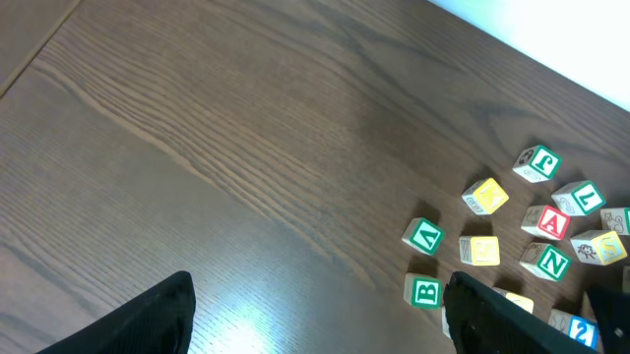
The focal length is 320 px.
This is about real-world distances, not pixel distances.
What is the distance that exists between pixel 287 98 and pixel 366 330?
11.40 inches

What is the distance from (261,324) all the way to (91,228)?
231mm

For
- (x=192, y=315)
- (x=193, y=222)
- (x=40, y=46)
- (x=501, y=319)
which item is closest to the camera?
(x=501, y=319)

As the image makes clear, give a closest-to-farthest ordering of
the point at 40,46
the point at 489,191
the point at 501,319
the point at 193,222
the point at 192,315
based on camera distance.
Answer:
the point at 501,319, the point at 192,315, the point at 489,191, the point at 193,222, the point at 40,46

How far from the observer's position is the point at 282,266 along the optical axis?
0.37 m

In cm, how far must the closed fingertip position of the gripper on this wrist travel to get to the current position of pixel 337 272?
28.5

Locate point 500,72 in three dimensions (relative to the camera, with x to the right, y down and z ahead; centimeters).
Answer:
(23.4, -13.5, 40.5)

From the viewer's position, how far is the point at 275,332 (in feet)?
1.18

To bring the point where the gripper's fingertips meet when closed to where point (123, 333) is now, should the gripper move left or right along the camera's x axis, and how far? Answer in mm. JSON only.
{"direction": "left", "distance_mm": 37}

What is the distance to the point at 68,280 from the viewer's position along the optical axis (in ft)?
1.20

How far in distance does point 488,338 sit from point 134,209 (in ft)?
1.31

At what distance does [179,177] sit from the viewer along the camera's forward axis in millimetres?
385

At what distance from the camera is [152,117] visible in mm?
396

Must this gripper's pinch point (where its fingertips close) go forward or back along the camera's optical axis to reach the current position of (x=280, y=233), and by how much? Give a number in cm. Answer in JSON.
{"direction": "forward", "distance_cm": 28.0}

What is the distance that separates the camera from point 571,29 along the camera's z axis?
353mm

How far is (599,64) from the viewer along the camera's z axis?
0.37 m

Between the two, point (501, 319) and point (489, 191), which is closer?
point (501, 319)

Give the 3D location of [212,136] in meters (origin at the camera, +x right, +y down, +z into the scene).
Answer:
(-0.129, -0.051, 0.392)

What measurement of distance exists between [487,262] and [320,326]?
197mm

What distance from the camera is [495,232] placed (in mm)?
375

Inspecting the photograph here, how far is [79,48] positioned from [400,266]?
488mm

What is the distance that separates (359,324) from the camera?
0.36 metres

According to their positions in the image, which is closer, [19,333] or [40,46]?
[19,333]

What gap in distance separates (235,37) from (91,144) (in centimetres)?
22.4

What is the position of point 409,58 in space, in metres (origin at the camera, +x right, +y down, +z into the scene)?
(0.118, -0.152, 0.407)

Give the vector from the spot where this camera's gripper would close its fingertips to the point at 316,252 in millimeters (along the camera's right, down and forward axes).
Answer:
(0, 53, 277)

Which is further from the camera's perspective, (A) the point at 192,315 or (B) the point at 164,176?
(B) the point at 164,176
